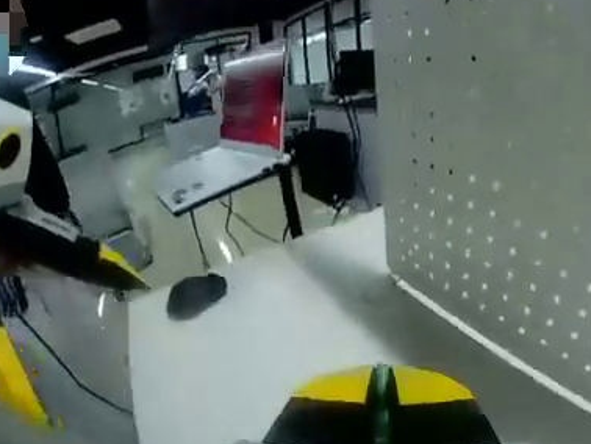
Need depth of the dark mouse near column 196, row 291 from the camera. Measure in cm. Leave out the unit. 47.1
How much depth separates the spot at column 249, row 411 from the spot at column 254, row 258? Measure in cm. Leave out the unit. 27.4
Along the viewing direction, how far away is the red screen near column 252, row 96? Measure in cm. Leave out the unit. 73.0
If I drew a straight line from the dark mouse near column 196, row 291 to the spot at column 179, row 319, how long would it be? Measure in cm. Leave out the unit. 5.0
